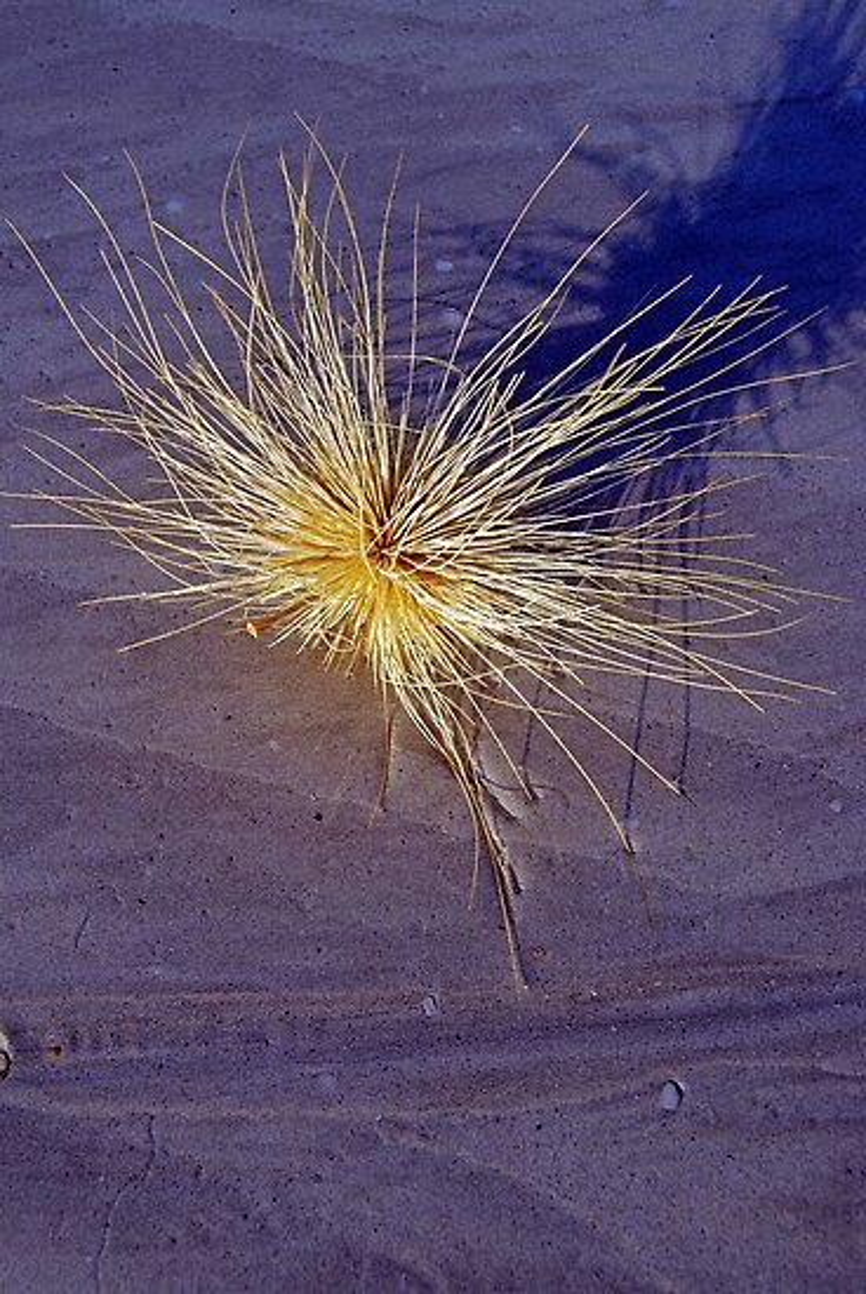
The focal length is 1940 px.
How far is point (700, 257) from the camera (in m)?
0.62
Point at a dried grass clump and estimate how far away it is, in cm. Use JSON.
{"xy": [427, 483], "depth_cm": 54.1}
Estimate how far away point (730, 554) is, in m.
0.59
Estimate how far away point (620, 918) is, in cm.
55.9
